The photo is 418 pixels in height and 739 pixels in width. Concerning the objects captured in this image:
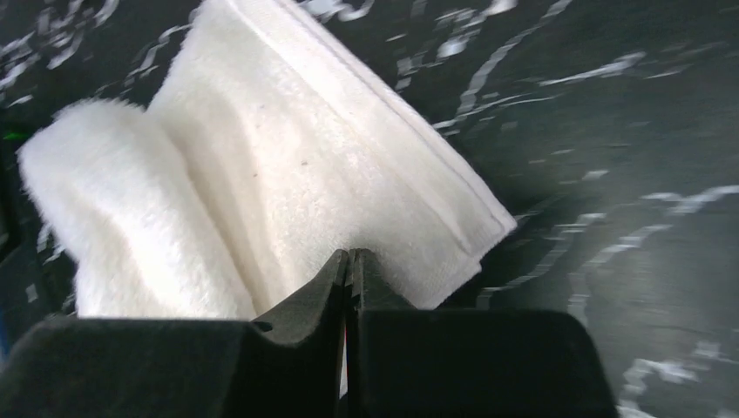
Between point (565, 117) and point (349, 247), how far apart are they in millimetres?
92

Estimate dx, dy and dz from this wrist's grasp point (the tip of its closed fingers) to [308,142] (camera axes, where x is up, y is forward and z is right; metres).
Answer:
(0.047, 0.009, -0.017)

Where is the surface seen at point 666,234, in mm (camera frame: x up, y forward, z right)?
(-7, 116, 92)

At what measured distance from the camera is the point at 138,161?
162 millimetres

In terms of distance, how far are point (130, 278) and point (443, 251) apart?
13.3 cm

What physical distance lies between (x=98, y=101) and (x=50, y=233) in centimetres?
9.7

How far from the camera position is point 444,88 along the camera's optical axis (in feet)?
0.475

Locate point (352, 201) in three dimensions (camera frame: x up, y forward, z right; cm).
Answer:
(0.5, 15.2, -0.7)

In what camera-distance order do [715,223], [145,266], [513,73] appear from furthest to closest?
[145,266] → [513,73] → [715,223]

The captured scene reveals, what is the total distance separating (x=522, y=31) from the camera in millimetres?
134

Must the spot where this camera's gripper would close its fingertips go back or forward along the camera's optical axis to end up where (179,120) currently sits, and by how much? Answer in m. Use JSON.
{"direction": "forward", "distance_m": 0.032}

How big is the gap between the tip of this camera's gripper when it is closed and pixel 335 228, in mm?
13

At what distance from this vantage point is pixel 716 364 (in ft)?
0.364

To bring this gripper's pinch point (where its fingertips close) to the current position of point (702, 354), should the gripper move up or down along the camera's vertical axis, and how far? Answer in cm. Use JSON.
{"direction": "down", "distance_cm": 2.6}

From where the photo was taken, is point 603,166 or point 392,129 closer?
point 603,166

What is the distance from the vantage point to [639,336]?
11.9 centimetres

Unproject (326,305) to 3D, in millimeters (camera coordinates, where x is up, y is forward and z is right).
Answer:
(-21, 87, -10)

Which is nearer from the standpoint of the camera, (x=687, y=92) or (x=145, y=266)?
(x=687, y=92)

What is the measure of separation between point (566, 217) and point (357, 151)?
80 mm

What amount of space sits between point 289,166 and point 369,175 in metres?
0.037

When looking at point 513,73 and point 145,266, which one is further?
point 145,266

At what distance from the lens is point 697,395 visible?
0.370ft

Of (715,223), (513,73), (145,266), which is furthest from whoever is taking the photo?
(145,266)

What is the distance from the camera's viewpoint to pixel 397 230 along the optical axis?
0.145 metres

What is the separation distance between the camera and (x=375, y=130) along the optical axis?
15.0 cm

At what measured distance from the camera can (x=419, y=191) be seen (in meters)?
0.143

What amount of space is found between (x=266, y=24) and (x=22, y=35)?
0.749 ft
